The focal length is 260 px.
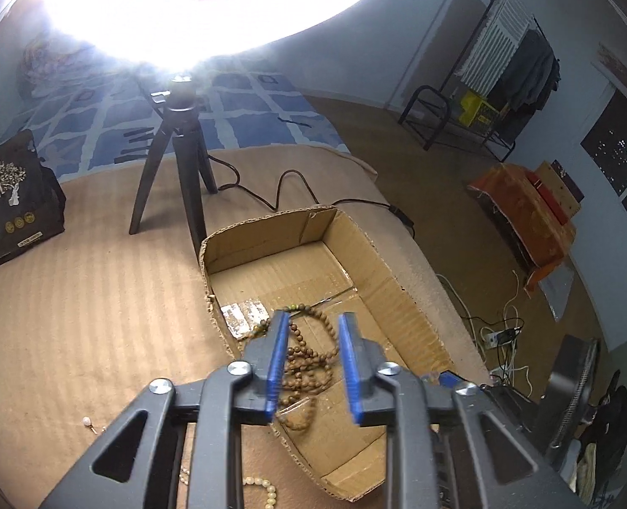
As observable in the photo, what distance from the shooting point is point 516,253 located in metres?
1.202

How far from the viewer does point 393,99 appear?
1701 mm

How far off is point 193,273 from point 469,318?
2.953 ft

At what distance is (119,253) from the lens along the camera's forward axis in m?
0.243

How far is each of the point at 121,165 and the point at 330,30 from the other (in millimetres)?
1449

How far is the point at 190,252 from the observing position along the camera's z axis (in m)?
0.277

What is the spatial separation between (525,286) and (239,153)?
1.468 meters

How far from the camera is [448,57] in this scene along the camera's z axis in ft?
4.619

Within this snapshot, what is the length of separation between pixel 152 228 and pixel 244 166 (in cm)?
17.4

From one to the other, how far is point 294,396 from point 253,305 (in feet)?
0.331

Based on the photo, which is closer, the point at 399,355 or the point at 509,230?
the point at 399,355

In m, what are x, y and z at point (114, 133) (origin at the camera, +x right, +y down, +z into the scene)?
(-0.395, -0.240, 0.362)

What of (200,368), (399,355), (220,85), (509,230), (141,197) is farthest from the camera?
(509,230)

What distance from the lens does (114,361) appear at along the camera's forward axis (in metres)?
0.181

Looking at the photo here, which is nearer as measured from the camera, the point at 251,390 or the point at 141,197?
the point at 251,390

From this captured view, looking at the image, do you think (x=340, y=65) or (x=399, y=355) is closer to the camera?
(x=399, y=355)

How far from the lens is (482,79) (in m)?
1.202

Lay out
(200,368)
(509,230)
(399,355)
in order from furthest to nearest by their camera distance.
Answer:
(509,230)
(399,355)
(200,368)

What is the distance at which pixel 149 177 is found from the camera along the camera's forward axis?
0.218 m

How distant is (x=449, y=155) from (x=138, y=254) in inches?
77.02

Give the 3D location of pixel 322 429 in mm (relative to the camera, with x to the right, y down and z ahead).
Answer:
(8, 165, 204)

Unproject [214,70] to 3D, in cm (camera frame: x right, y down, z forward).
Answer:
(-31.7, -59.2, 63.9)

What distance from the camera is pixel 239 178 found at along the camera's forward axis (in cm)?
35.8
